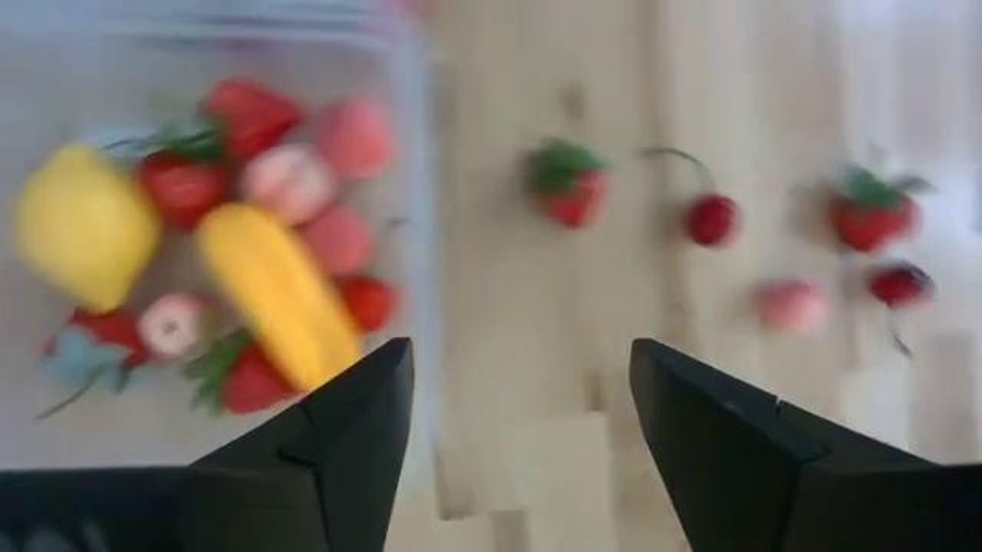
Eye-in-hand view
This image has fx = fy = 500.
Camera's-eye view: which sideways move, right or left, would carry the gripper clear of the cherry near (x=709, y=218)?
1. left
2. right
1
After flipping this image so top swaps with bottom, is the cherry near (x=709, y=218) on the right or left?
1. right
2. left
1
